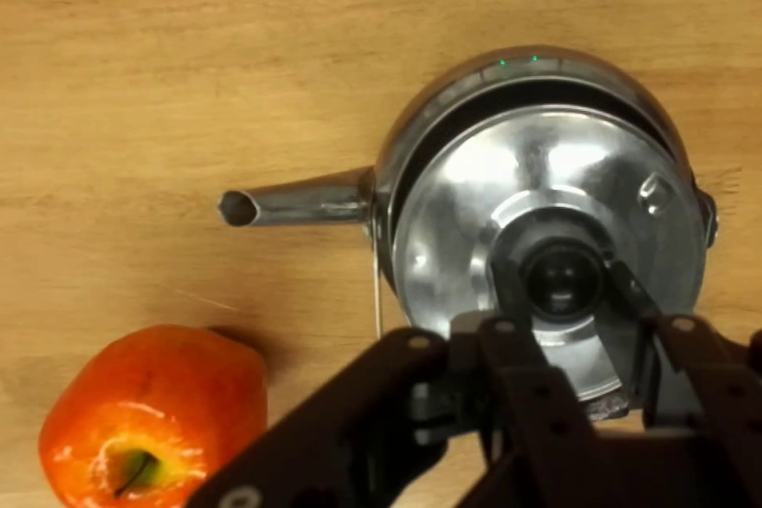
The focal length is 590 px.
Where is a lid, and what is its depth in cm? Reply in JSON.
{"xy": [540, 166], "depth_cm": 16.7}
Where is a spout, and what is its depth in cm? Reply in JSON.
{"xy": [312, 200], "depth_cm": 19.2}
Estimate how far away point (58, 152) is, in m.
0.251
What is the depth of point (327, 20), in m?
0.236
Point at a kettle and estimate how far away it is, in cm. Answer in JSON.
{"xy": [524, 66], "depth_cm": 17.2}
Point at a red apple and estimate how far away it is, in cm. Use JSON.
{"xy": [160, 418], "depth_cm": 20.0}
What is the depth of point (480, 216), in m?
0.171
